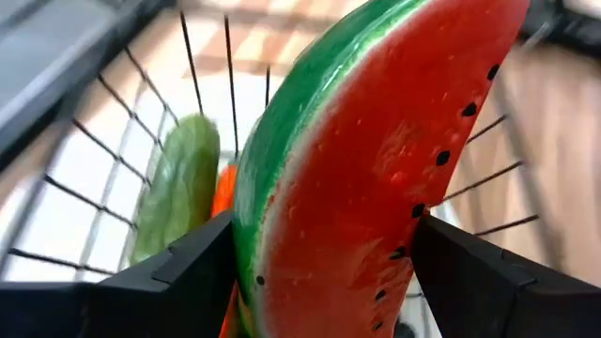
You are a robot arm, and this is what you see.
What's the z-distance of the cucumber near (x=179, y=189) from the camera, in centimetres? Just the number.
18.8
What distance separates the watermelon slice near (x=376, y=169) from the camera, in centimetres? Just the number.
7.7
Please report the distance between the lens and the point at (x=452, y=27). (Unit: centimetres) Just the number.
6.7
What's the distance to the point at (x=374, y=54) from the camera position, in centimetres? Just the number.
6.6
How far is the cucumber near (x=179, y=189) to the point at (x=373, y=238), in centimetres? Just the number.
14.1
